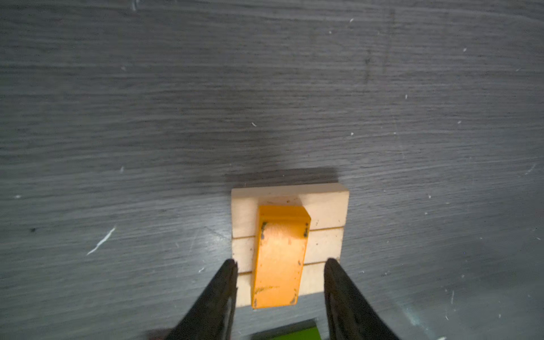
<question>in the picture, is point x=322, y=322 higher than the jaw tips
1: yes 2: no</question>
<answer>2</answer>
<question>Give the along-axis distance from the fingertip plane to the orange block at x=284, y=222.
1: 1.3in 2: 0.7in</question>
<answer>2</answer>
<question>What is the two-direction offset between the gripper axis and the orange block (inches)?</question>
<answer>0.2in to the right / 0.6in up</answer>
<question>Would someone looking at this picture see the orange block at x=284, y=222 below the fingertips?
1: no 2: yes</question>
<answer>1</answer>
